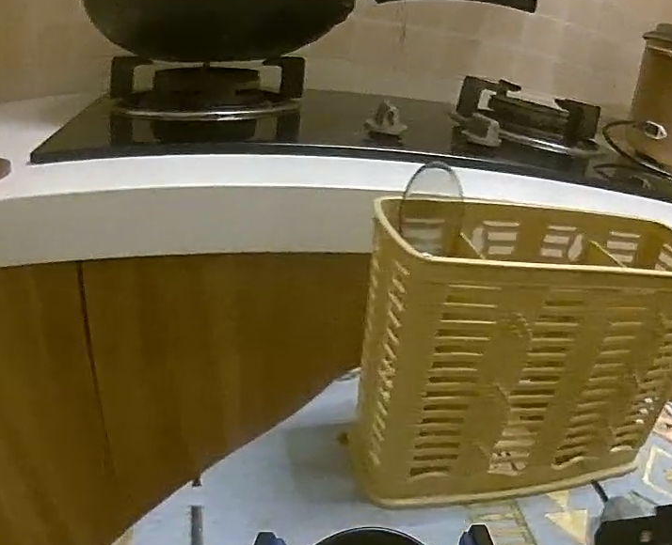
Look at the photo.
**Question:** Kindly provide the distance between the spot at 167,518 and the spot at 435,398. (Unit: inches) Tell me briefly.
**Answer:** About 5.8 inches apart.

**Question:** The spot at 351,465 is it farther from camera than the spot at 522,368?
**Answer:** yes

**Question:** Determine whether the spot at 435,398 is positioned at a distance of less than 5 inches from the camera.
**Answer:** no

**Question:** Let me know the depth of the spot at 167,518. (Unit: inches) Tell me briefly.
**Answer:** 10.4 inches from the camera.

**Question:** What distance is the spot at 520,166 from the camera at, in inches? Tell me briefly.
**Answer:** 20.5 inches, roughly.

